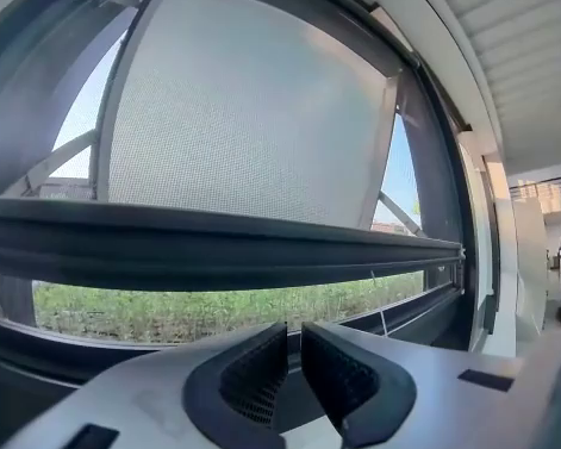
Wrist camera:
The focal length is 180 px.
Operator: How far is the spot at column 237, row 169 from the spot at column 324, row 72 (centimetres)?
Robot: 41.0
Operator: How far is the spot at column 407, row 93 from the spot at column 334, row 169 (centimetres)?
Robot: 41.5
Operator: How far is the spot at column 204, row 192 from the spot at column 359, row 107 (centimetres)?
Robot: 56.2
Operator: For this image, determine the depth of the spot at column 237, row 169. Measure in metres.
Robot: 0.437
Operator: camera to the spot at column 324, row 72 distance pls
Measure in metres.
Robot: 0.455
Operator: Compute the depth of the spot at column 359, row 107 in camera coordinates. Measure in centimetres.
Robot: 52.7
